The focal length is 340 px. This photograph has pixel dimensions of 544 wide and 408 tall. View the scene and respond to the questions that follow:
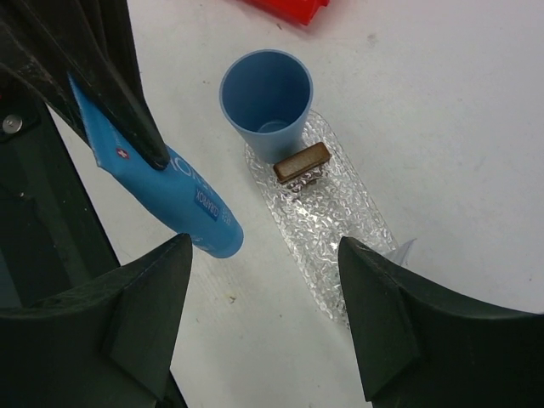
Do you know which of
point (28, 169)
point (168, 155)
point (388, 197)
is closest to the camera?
point (168, 155)

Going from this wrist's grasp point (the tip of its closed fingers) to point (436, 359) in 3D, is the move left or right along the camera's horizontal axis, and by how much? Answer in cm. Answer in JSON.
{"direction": "right", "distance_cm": 3.5}

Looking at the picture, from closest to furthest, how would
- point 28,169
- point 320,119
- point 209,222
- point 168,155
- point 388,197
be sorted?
point 168,155 → point 209,222 → point 388,197 → point 320,119 → point 28,169

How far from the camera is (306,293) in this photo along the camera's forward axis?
1.301 feet

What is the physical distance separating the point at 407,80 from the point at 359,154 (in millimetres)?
120

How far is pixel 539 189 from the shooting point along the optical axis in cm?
39.2

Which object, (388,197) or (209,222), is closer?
(209,222)

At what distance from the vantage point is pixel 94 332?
68mm

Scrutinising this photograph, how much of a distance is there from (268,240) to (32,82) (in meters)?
0.34

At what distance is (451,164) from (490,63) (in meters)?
0.15

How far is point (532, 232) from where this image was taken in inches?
15.12

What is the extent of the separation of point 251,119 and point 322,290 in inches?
8.65

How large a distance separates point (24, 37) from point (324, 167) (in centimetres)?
29.7

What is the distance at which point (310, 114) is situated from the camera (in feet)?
1.43

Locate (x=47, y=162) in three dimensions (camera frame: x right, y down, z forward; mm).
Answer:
(-313, -56, 465)

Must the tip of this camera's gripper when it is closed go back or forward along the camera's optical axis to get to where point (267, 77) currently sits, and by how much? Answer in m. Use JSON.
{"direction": "forward", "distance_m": 0.198}

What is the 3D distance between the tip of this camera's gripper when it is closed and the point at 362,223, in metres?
0.28

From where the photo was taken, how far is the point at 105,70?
0.10 meters

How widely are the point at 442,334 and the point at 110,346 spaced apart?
70 millimetres

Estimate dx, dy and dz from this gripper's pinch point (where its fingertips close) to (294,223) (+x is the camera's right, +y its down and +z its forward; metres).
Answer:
(0.033, 0.006, 0.262)

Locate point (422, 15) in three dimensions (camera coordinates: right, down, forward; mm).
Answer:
(206, -254, 449)

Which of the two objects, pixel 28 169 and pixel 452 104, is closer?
pixel 452 104

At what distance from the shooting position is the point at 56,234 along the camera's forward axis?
1.454 feet

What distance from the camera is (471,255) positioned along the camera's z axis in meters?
0.39

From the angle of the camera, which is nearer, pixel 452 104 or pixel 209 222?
pixel 209 222

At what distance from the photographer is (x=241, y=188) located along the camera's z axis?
429mm

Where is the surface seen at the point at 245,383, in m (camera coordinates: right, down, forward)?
(-0.029, 0.209, 0.384)
